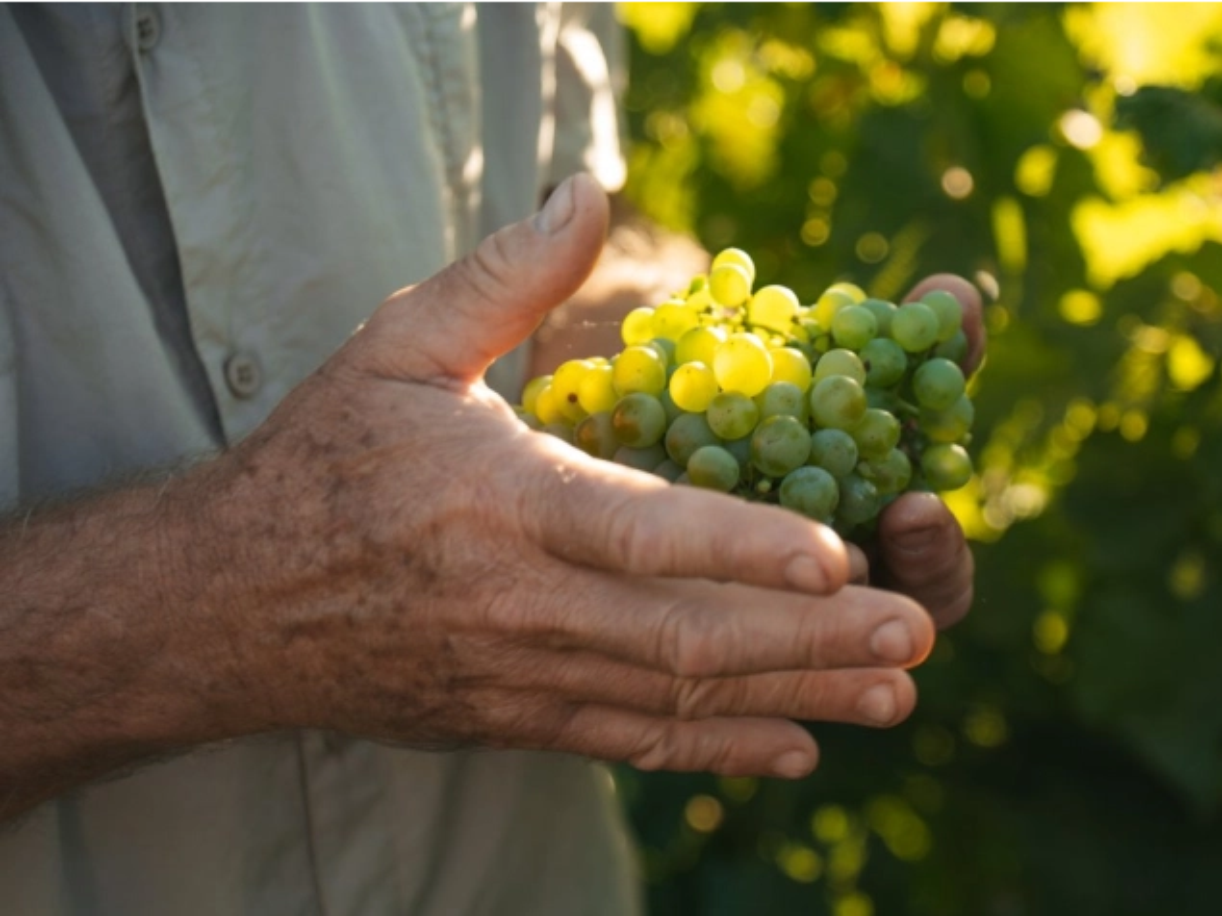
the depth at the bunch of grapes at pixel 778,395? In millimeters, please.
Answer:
539
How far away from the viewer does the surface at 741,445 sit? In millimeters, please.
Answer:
543
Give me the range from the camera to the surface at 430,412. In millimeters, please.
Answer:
512
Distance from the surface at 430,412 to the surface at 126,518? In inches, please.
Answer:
3
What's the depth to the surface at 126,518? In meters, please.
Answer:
0.54
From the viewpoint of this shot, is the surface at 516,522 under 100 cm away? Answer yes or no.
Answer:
yes
